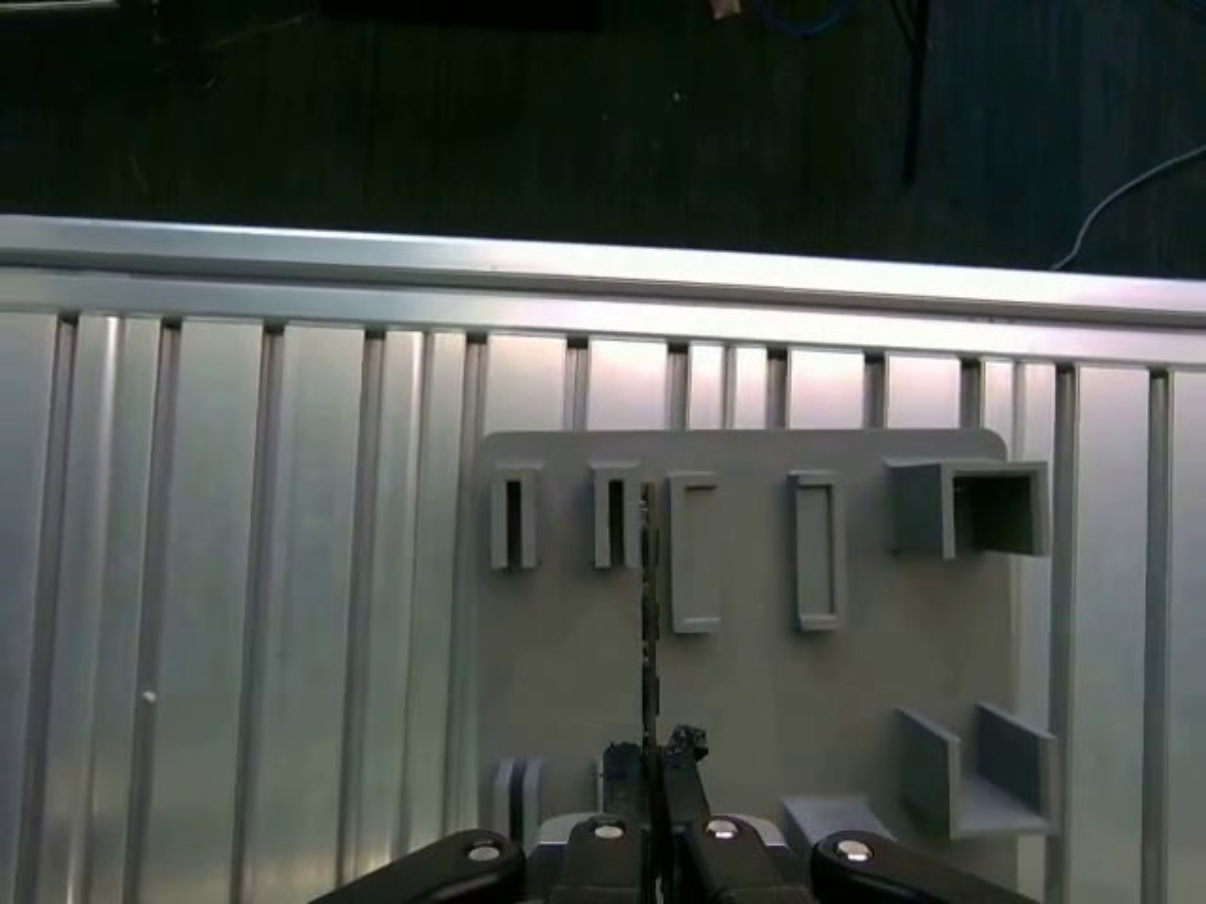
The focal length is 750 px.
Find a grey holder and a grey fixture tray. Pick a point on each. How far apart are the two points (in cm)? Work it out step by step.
Grey holder: at (1003, 795), depth ≈ 26.5 cm
Grey fixture tray: at (839, 660), depth ≈ 28.6 cm
Difference in the image plane ≈ 6.9 cm
Depth difference = 28.6 − 26.5 = 2.1 cm
Total distance = √(difference in the image plane² + depth difference²) = √(6.9² + 2.1²) = 7.2 cm
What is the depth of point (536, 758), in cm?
28.1
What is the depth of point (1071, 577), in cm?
29.8
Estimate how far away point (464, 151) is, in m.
1.12
